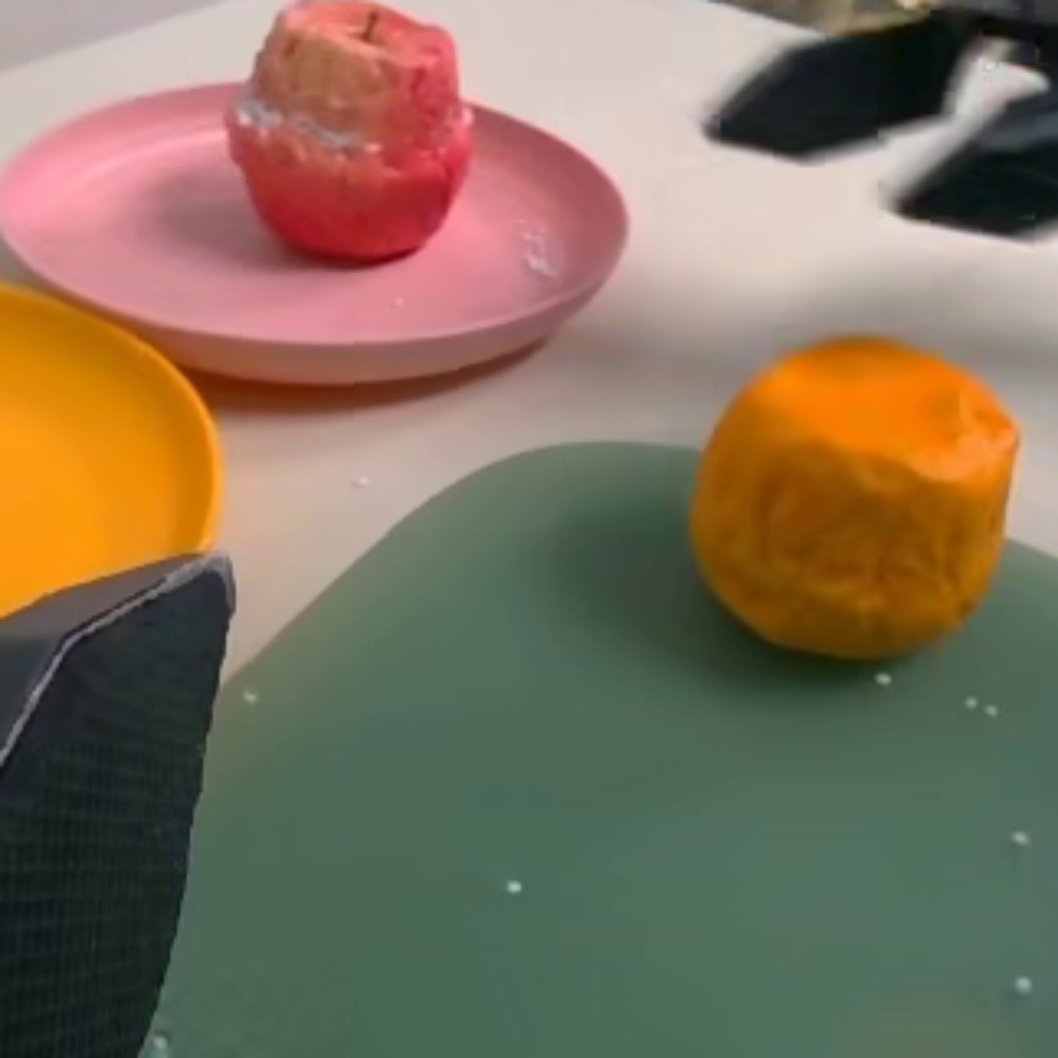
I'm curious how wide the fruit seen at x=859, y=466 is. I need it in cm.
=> 6.1 centimeters
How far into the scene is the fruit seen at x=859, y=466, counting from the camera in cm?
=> 24.4 centimeters
